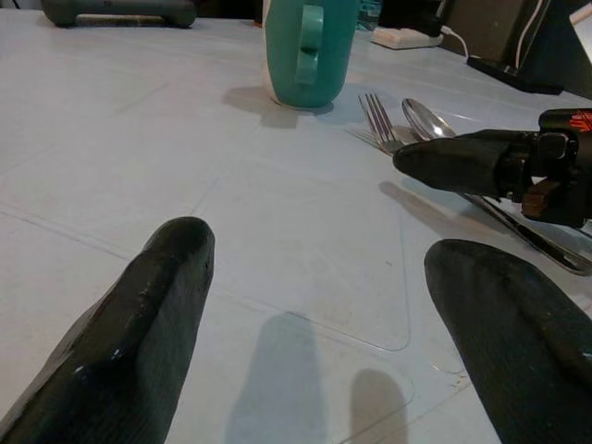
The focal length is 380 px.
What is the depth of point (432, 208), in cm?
22.6
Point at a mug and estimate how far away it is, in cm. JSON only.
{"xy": [309, 32], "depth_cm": 26.9}
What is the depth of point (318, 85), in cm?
30.7
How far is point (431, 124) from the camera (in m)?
0.294
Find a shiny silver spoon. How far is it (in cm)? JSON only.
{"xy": [430, 127], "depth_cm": 29.4}
